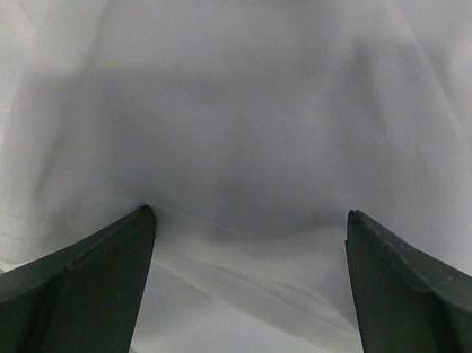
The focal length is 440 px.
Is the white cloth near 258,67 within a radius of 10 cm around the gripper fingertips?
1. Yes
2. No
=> 1.
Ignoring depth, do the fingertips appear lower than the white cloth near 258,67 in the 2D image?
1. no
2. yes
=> 2.
